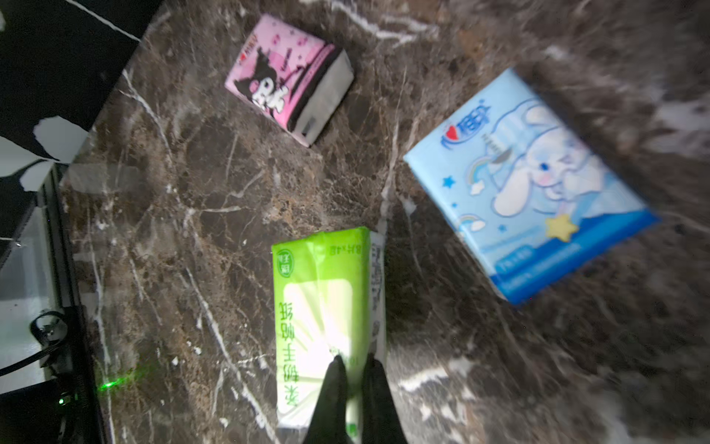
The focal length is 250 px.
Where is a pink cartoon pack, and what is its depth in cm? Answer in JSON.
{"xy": [292, 76], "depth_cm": 14.6}
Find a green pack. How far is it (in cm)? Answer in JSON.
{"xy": [329, 267], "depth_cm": 9.8}
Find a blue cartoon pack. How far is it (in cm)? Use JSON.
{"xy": [531, 199], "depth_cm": 9.2}
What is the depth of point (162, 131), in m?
0.252
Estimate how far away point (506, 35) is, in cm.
12.6
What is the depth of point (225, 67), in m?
0.219
